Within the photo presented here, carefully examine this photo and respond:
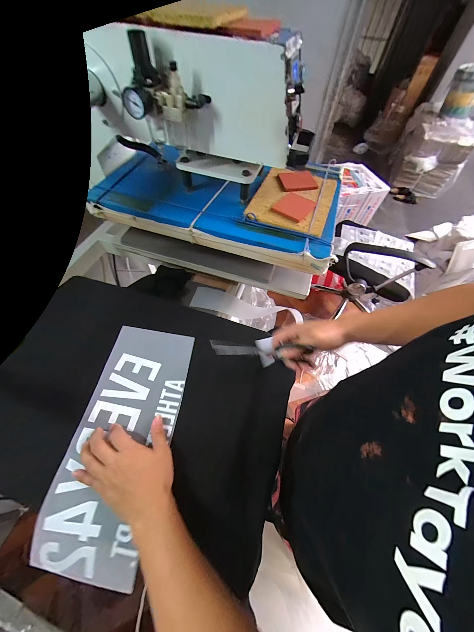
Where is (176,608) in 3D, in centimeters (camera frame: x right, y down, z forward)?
(-5.8, 28.1, 21.0)

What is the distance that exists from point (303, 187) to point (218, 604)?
0.740m

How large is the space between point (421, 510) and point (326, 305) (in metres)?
1.666

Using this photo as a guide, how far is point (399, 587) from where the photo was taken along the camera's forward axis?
134mm

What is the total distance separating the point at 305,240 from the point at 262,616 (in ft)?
2.642

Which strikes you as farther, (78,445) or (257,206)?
(257,206)

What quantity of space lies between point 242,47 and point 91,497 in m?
0.702

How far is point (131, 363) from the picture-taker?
1.439 feet

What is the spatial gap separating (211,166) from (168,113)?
12.2 cm

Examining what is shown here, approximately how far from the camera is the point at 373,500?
0.634 feet

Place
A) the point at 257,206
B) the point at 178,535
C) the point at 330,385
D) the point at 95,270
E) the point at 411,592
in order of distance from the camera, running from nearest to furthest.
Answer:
the point at 411,592 → the point at 178,535 → the point at 257,206 → the point at 95,270 → the point at 330,385

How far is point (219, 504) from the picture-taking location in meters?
0.377

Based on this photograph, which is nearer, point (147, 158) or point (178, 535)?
point (178, 535)

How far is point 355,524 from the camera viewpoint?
201 millimetres

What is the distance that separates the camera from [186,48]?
34.4 cm

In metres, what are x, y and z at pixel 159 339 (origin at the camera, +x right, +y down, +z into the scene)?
(-0.166, 0.050, 0.466)

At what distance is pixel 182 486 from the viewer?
0.378 meters

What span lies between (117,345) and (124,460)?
218mm

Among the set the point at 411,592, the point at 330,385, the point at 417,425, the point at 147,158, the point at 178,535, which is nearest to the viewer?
the point at 411,592

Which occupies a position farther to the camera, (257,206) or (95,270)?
(95,270)

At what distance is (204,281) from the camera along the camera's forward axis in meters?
0.681

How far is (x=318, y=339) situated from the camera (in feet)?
1.130

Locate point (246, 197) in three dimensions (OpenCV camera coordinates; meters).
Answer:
(0.024, -0.287, 0.530)
